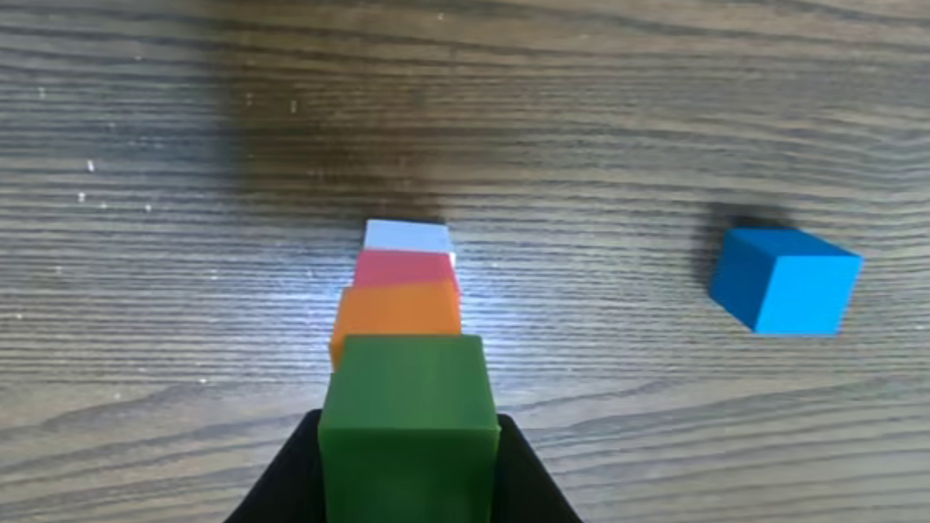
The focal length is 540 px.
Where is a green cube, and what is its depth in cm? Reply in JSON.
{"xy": [406, 427], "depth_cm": 7.8}
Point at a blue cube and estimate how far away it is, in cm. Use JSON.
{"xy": [787, 274], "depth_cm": 15.5}
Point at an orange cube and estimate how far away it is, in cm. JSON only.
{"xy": [414, 308], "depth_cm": 11.2}
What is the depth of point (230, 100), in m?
0.157
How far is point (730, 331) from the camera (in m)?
0.191
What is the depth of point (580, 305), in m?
0.186
